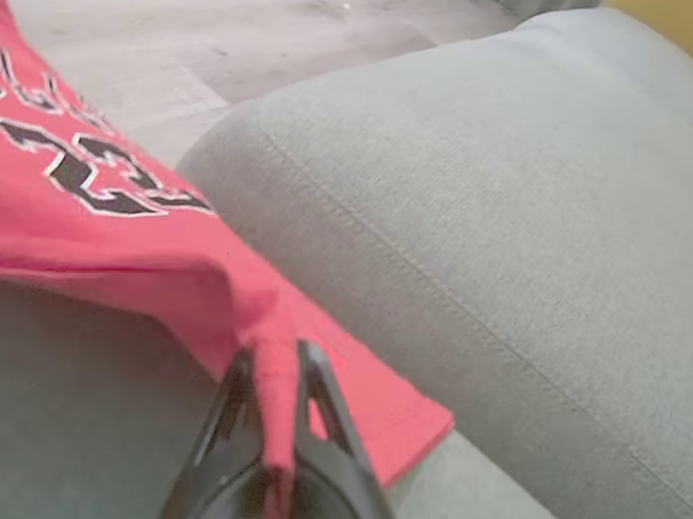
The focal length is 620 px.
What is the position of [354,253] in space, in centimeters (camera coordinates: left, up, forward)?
(-0.5, 0.4, 44.4)

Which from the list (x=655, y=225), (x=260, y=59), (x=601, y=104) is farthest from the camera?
(x=260, y=59)

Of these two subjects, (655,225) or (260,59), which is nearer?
(655,225)

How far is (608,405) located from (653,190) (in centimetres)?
39.9

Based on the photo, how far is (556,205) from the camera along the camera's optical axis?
555 millimetres

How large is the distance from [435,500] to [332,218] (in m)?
0.249

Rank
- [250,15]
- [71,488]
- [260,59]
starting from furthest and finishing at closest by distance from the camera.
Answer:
[250,15] > [260,59] > [71,488]

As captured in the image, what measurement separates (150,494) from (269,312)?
9.3cm

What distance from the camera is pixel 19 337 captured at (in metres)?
0.179

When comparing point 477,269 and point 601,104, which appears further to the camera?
point 601,104

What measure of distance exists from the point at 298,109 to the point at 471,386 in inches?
9.81

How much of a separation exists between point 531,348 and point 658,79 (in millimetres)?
1341

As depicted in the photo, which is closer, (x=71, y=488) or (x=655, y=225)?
(x=71, y=488)

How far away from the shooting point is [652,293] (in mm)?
540

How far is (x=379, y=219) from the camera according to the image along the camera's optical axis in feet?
1.484

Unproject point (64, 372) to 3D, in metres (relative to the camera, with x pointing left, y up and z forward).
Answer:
(0.086, -0.035, 0.180)

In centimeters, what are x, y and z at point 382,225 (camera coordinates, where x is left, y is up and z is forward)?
(-2.5, 2.4, 45.1)

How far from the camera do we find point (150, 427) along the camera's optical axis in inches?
7.21

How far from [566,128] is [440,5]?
84.52 inches

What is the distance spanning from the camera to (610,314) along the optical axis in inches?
19.00

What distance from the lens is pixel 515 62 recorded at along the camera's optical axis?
2.929ft

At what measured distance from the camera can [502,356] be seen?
42.7cm

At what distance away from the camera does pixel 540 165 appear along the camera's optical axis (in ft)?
1.995
